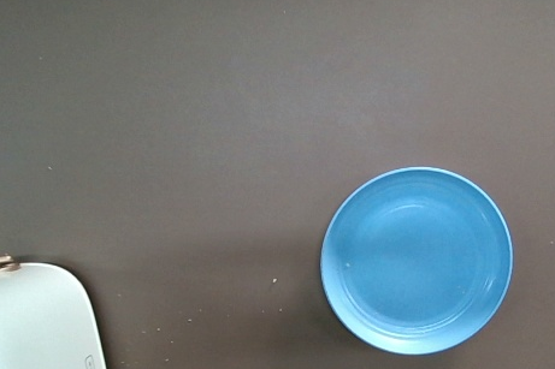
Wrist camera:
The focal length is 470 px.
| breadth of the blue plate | 19.9 cm |
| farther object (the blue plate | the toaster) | the blue plate |
